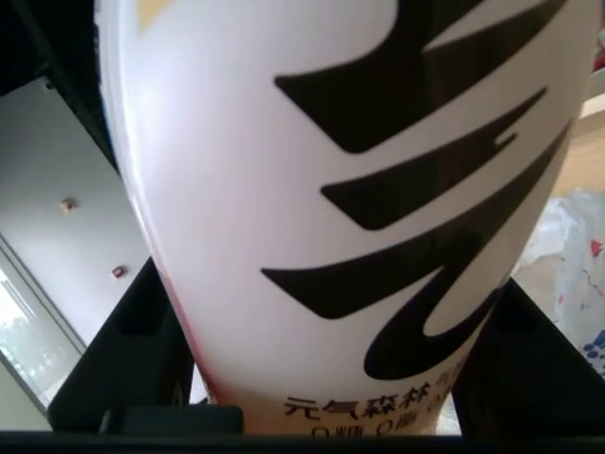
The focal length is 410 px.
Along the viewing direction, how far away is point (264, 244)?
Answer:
Depth: 2.1 in.
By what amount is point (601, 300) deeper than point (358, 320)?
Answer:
11.0 in farther.
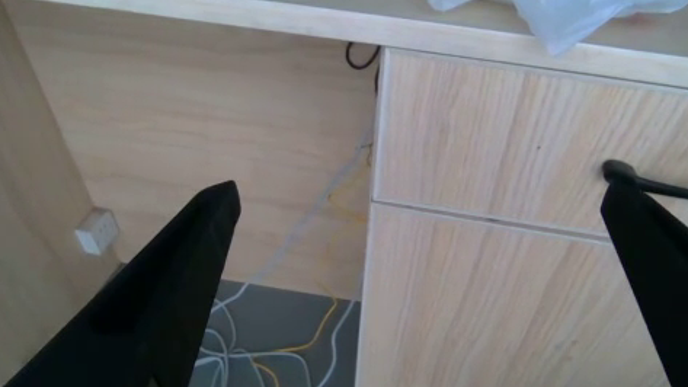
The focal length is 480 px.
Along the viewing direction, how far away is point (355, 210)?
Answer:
Depth: 42.1 in.
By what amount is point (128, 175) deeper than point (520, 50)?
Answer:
34.5 in farther.
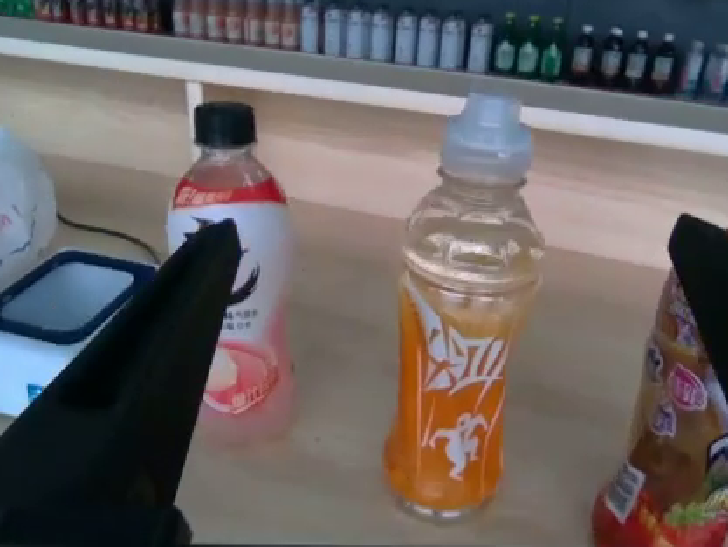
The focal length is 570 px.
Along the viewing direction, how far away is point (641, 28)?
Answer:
Depth: 74.1 in.
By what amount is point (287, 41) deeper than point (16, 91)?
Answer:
52.9 in farther.
